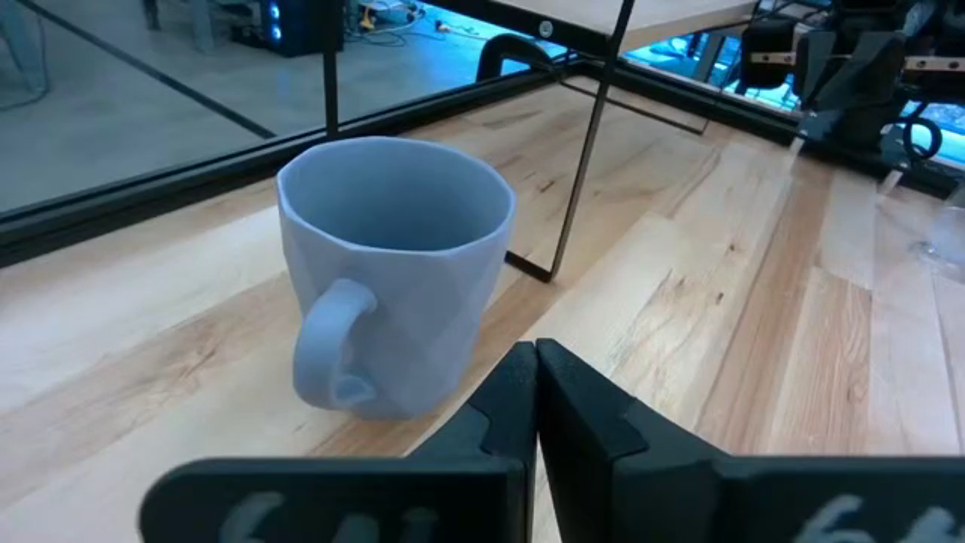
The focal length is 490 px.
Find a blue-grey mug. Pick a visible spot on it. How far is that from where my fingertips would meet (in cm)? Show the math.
Where the fingertips would meet: at (532, 362), depth ≈ 11.0 cm
Blue-grey mug: at (394, 272), depth ≈ 15.3 cm
Ahead = object depth - fingertip depth = 15.3 - 11.0 = 4.3 cm
Right of the fingertips ≈ -3.9 cm
Down from the fingertips ≈ -2.1 cm
Distance = √(ahead² + right² + down²) = √(4.3² + (-3.9)² + (-2.1)²) = 6.2 cm
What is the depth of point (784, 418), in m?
0.256
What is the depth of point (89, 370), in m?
0.213
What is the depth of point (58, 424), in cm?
19.2
